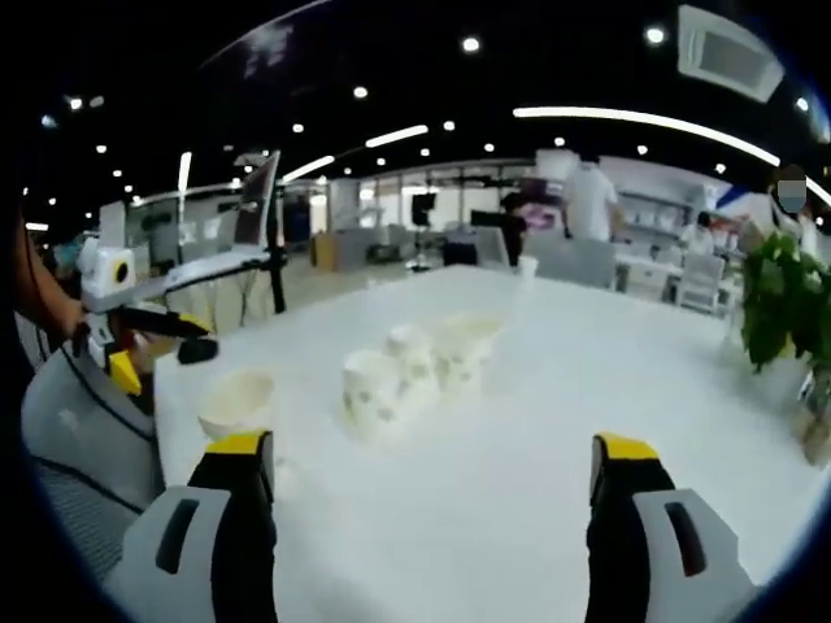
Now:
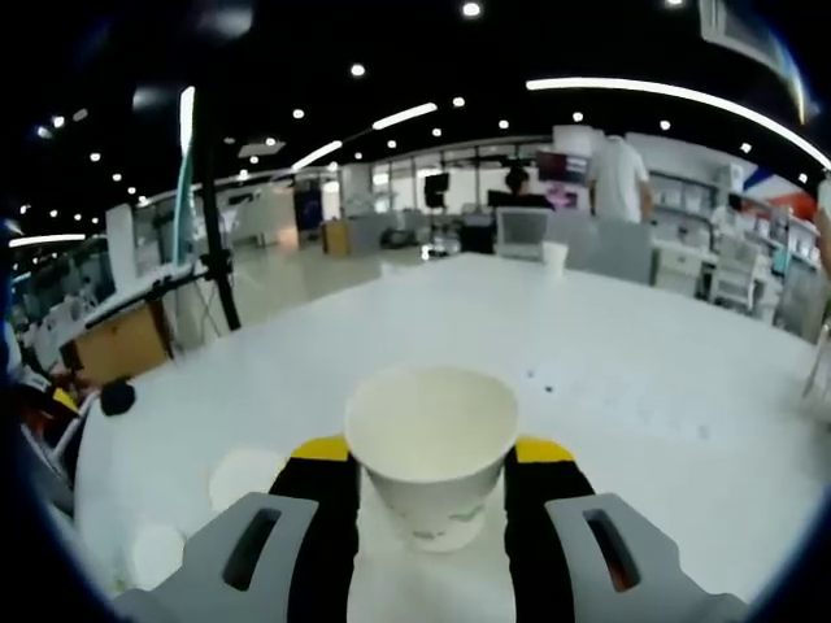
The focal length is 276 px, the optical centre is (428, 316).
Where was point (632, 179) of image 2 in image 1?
[603, 203]
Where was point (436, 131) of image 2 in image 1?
[425, 151]
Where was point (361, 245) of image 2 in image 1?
[348, 259]
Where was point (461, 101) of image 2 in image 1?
[452, 125]
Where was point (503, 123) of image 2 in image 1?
[488, 147]
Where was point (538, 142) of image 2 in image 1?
[520, 164]
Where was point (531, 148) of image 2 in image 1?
[514, 170]
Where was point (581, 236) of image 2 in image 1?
[553, 253]
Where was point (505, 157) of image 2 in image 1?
[489, 178]
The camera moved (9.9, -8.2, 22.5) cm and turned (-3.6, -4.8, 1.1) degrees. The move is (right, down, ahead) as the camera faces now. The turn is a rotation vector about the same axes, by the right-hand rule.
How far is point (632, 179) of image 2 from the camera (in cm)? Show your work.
Same point in image 1: (603, 203)
Lens distortion: too large to triangulate
Depth by eye: about 146.1 cm
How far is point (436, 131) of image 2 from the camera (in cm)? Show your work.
Same point in image 1: (425, 151)
Lens distortion: too large to triangulate
Depth by eye: about 484.9 cm
